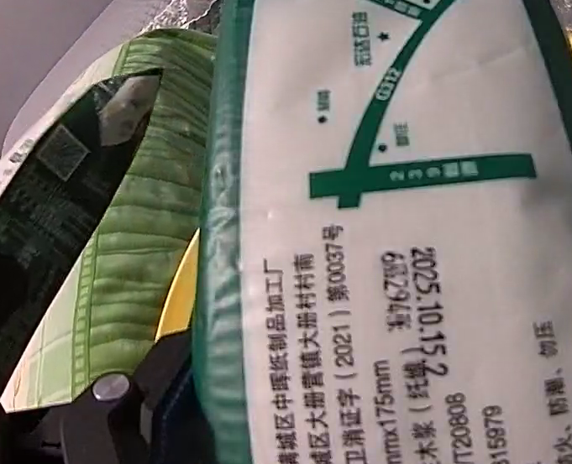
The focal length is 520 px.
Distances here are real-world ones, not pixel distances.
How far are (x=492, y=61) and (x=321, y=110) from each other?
0.037 meters

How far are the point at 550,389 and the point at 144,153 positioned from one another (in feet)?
1.390

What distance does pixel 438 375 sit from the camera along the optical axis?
0.076 metres

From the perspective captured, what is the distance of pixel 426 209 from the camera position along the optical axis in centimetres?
8.6

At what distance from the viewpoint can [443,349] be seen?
0.252ft

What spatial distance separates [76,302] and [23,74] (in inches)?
76.59

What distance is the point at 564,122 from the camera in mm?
87

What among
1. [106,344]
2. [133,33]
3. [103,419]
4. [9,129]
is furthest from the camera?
[9,129]

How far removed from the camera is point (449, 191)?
86mm

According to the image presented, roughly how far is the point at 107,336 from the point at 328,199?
0.813 feet

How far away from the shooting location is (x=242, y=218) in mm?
92

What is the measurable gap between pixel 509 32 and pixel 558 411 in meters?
0.077

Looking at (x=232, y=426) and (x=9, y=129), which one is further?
(x=9, y=129)

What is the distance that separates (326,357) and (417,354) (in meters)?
0.014

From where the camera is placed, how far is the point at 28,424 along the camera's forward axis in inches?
3.33

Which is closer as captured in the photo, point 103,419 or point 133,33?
point 103,419

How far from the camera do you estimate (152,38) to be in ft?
2.211

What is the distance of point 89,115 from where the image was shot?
0.166 m

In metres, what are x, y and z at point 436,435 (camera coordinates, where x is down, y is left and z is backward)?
(0.032, -0.021, -0.073)

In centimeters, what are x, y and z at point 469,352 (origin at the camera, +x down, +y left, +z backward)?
(2.0, -2.7, -7.6)

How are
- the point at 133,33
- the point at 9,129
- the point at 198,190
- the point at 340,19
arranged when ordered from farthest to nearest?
1. the point at 9,129
2. the point at 133,33
3. the point at 198,190
4. the point at 340,19

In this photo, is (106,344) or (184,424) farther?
(106,344)

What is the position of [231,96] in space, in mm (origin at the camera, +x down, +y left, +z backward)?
(-27, 12, -102)
